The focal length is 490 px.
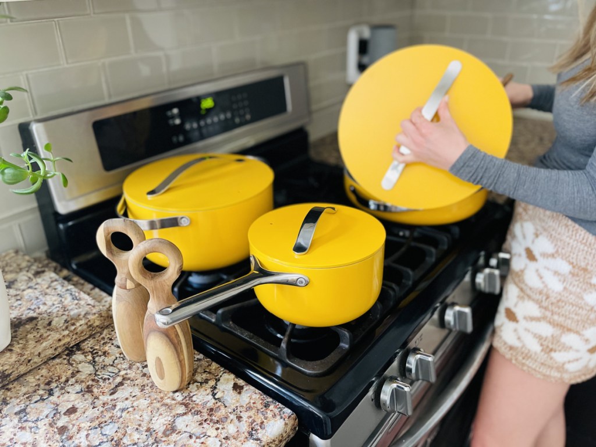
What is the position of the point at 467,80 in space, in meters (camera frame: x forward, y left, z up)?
(0.92, -0.32, 0.27)

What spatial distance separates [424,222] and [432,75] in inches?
11.1

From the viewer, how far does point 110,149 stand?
92cm

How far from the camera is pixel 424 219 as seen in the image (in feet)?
3.12

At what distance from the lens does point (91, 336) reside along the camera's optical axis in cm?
74

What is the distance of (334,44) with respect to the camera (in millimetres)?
1465

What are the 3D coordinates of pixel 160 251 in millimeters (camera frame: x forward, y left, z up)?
(573, 161, -32)

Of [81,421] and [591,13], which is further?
[591,13]

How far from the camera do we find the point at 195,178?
33.9 inches

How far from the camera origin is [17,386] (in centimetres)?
64

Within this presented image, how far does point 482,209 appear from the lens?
1101 millimetres

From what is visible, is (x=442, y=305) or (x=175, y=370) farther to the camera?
(x=442, y=305)

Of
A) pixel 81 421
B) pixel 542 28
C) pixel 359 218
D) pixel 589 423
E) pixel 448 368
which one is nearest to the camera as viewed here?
pixel 81 421

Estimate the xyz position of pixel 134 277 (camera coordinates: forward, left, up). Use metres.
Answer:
(0.58, 0.19, -0.06)

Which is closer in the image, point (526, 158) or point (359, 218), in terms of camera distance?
point (359, 218)

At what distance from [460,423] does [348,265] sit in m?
0.75

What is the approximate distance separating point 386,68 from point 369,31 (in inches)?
21.3

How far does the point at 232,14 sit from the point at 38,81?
0.47 meters

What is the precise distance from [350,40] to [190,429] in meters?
1.22

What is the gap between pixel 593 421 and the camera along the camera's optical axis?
127cm

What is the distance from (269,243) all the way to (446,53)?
548mm

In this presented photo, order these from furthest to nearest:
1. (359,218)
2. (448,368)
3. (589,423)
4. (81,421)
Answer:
1. (589,423)
2. (448,368)
3. (359,218)
4. (81,421)

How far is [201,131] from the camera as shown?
108cm
